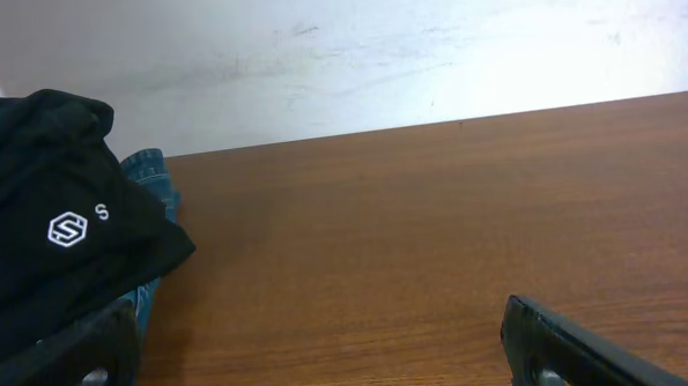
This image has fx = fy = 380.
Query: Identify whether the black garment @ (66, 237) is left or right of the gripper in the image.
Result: left
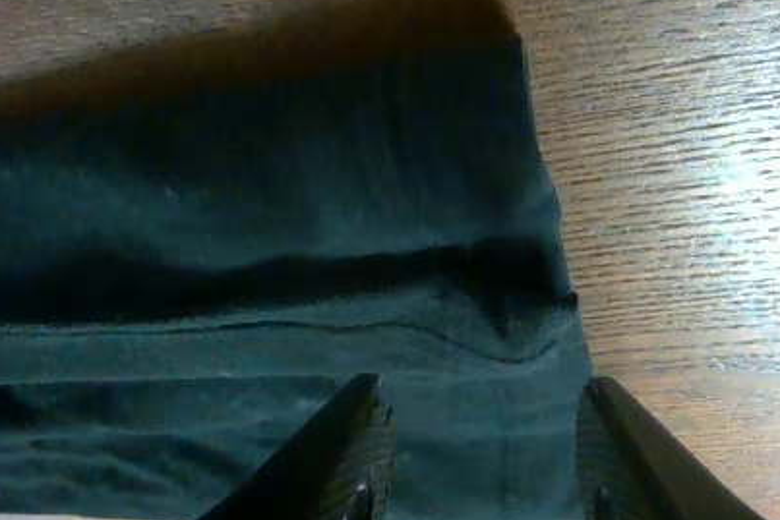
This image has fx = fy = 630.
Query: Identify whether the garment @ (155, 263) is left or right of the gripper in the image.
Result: left
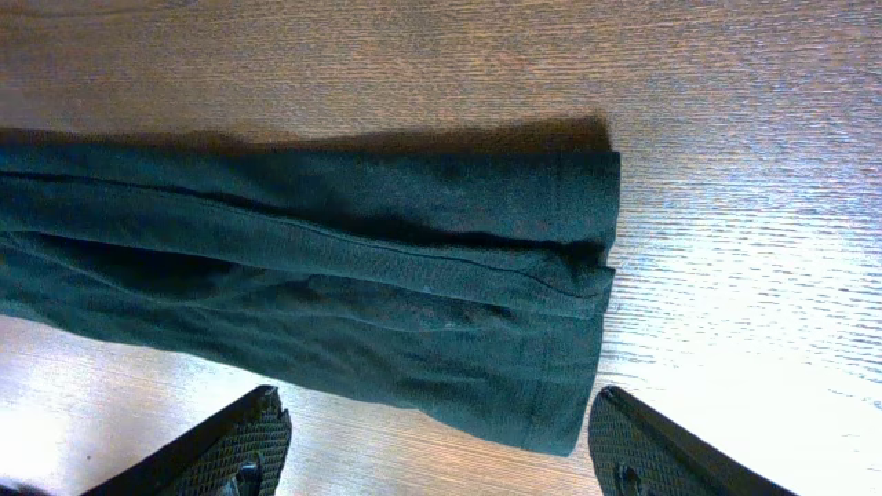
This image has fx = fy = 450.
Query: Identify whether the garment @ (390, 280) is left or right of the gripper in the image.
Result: left
